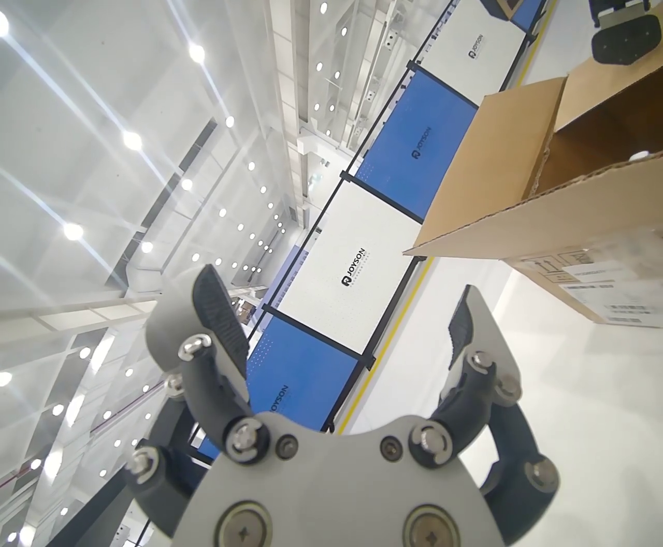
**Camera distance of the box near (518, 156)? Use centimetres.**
Looks like 31 cm.

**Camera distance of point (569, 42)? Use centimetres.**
Looks like 182 cm.

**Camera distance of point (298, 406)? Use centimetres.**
Looks like 234 cm.

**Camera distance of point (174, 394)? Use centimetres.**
Looks like 7 cm.

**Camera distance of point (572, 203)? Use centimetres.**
Looks like 11 cm.

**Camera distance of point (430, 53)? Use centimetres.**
Looks like 250 cm.

